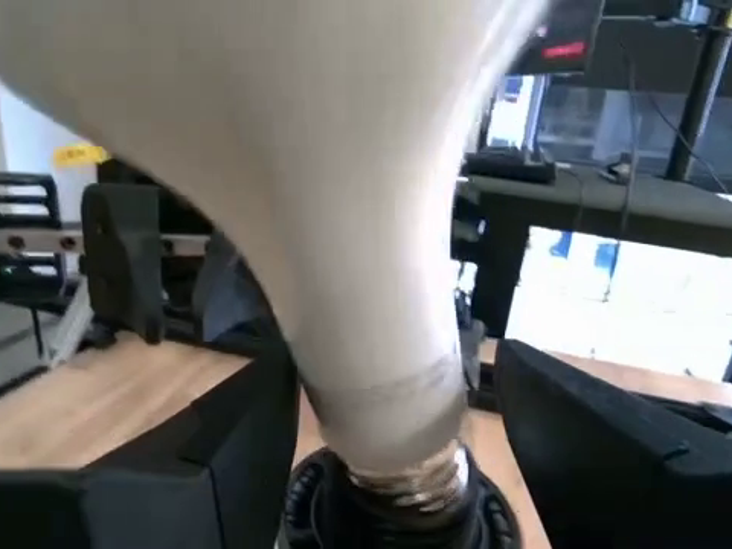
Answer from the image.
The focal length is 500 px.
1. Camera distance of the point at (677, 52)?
approx. 243.4 cm
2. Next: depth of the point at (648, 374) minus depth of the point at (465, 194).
approx. -15.1 cm
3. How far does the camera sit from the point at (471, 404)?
approx. 53.8 cm
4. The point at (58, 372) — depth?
approx. 52.1 cm
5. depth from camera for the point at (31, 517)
approx. 3.5 cm
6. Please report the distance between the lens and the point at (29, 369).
approx. 52.1 cm
